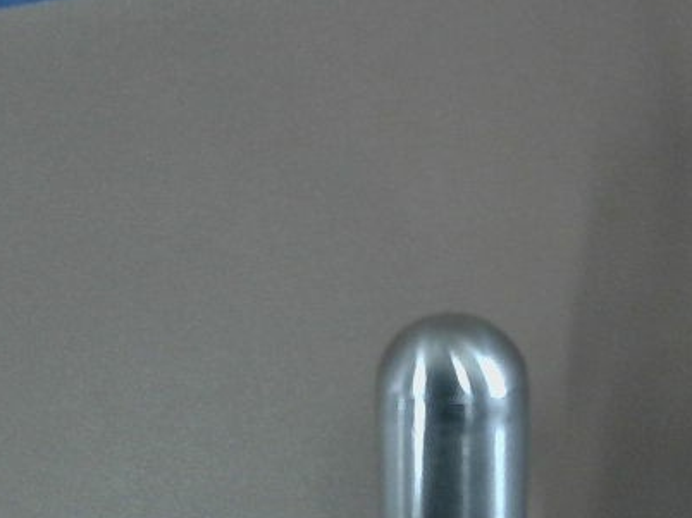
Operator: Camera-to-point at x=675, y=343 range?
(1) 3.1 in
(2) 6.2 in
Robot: 2
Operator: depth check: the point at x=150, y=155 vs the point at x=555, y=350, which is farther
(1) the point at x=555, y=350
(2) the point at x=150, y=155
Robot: 2
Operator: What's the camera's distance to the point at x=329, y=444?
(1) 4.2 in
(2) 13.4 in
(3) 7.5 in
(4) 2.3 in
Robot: 3
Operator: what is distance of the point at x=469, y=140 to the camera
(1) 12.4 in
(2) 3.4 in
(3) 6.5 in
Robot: 3
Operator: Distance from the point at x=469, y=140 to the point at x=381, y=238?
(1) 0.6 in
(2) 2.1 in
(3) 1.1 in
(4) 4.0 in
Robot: 3
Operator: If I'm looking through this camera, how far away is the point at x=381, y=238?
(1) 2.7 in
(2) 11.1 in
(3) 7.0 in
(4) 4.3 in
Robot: 3
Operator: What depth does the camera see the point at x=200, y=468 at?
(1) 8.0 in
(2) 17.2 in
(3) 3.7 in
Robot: 1
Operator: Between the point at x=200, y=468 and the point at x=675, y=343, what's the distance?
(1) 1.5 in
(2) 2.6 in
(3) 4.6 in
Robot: 3
